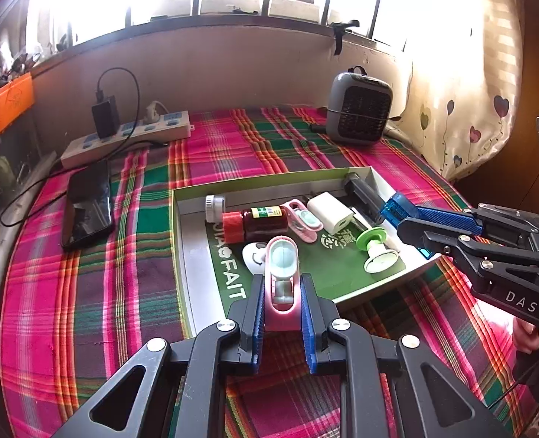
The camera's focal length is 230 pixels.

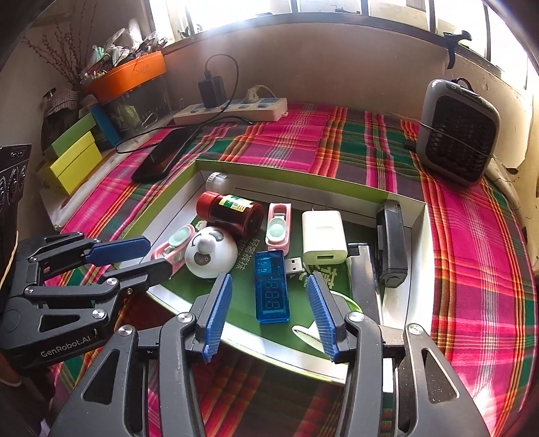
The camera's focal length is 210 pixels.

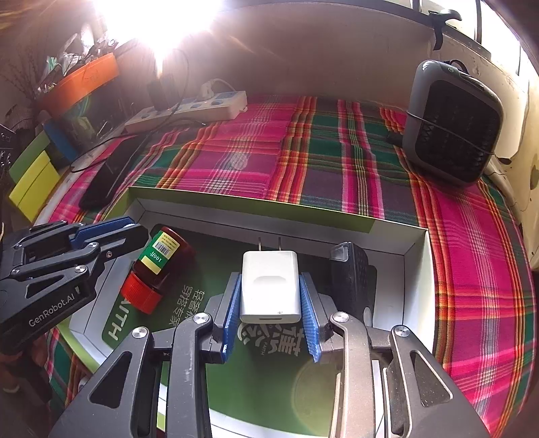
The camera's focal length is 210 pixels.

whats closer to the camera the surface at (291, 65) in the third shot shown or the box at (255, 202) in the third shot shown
the box at (255, 202) in the third shot shown
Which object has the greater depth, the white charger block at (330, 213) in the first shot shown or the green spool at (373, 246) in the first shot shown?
the white charger block
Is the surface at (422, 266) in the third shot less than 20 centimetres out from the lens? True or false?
true
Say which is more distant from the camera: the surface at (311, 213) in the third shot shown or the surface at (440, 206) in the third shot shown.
the surface at (440, 206) in the third shot shown
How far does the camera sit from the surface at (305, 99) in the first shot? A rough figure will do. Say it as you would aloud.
forty-nine centimetres
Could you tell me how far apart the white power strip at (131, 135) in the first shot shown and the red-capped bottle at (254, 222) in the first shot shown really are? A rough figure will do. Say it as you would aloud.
twenty-nine centimetres
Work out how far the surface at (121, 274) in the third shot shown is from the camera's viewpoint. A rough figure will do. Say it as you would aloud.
fourteen centimetres
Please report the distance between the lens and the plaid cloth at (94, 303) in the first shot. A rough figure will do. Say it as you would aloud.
fifteen centimetres
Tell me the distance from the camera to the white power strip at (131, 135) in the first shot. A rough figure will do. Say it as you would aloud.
thirty-one centimetres
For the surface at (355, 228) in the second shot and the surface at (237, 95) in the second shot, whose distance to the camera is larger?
the surface at (237, 95) in the second shot
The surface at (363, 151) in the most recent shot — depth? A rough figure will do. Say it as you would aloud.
twenty-one centimetres
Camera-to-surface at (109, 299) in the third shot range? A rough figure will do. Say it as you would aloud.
thirteen centimetres
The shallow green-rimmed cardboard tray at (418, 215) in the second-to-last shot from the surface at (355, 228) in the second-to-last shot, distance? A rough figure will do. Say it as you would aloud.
six centimetres
